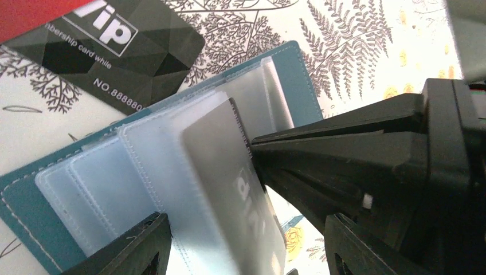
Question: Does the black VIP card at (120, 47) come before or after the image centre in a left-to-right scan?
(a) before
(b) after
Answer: (a) before

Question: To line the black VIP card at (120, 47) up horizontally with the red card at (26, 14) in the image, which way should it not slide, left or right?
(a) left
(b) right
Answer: (b) right

